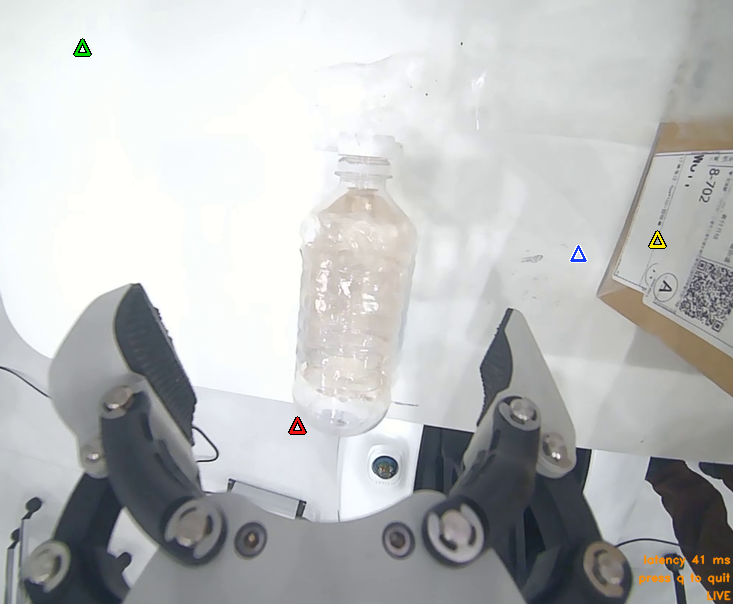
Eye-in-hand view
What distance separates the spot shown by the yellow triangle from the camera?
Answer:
20.5 centimetres
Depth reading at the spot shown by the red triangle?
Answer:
111.3 centimetres
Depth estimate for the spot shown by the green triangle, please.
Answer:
19.5 centimetres
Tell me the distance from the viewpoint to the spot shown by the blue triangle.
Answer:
23.5 centimetres
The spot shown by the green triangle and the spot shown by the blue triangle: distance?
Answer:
35.1 centimetres
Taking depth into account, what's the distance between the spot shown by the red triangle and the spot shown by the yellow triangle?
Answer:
107.9 centimetres
